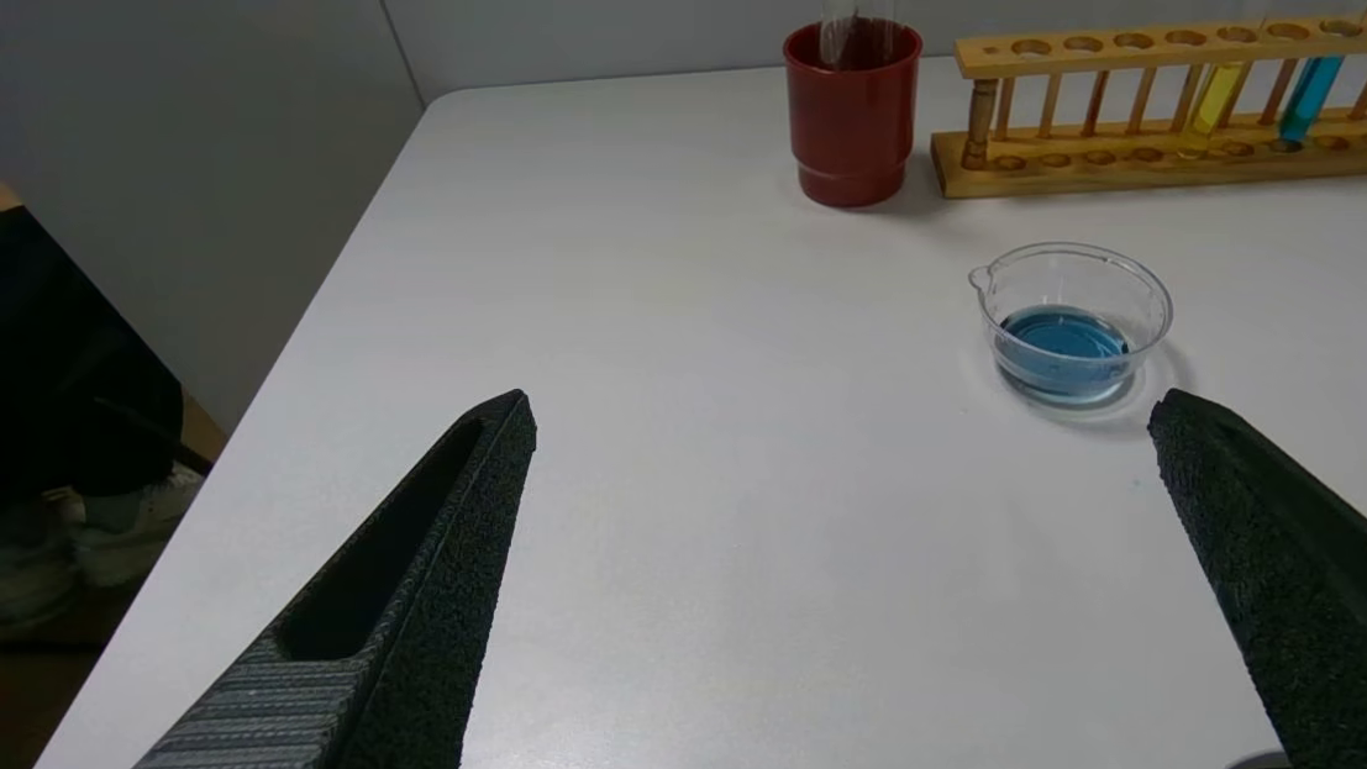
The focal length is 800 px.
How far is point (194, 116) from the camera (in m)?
0.70
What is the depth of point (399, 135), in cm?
71.4
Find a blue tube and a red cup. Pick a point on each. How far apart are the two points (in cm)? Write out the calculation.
Blue tube: at (1319, 72), depth ≈ 46.3 cm
Red cup: at (853, 106), depth ≈ 45.8 cm
Difference in the image plane ≈ 27.5 cm
Depth difference = 46.3 − 45.8 = 0.5 cm
Distance = √(difference in the image plane² + depth difference²) = √(27.5² + 0.5²) = 27.5 cm
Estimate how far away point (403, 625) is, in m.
0.08
